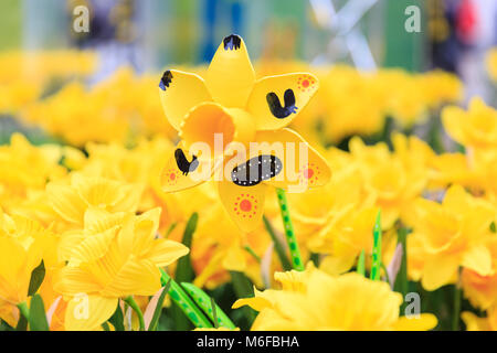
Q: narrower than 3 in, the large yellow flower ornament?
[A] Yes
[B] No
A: B
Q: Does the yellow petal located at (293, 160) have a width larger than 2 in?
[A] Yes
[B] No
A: B
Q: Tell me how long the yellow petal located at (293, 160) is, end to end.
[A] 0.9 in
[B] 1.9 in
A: B
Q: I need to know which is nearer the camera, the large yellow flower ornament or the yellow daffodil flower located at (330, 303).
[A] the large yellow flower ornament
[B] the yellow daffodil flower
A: B
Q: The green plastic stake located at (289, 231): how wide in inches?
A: 0.2 in.
